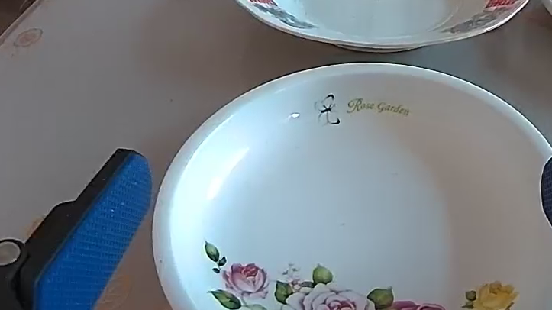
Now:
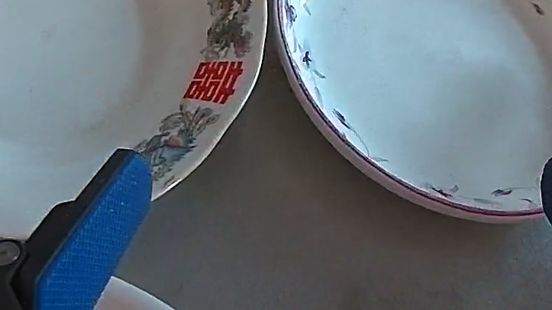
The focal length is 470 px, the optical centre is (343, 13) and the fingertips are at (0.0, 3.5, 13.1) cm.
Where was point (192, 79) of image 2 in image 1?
[489, 1]
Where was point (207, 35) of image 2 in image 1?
out of view
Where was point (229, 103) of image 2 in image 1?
[516, 3]
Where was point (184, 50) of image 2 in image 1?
out of view
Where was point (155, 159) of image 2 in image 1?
[473, 24]
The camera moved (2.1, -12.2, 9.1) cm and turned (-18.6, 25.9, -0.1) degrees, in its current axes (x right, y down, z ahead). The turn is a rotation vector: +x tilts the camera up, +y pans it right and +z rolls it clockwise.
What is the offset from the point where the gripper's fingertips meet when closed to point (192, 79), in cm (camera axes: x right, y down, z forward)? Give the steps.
Match in image 1: (489, 1)
Lens distortion: small
Without the rotation = (489, 1) rotated by (18.6, -25.9, 0.1) degrees = (272, -158)
Disparity in y = -158 − 79 = -237 px
Pixels from centre = -158 − 13 = -171 px
Depth = (focal length × move down − pixels from centre × move ahead) / disparity = (470 × (-12.2) − (-171) × 9.1) / (-237) = (-5734 − (-1556.1)) / (-237) = -4177.9 / (-237) = 17.6 cm
Right of the camera ≈ -5.9 cm
Down from the camera ≈ 2.6 cm
Offset = (right, down, depth) − fingertips = (-5.9, 2.6, 17.6) − (0.0, 3.5, 13.1) = (-5.9, -0.9, 4.5) cm
Between the fingers? no
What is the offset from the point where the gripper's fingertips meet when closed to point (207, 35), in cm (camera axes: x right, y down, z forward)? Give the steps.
Match in image 1: out of view, so can't triangulate
Depth by eye ≈ 19.0 cm
Right of the camera ≈ -5.7 cm
Down from the camera ≈ 0.9 cm
Offset = (right, down, depth) − fingertips = (-5.7, 0.9, 19.0) − (0.0, 3.5, 13.1) = (-5.7, -2.6, 5.9) cm
Between the fingers? no
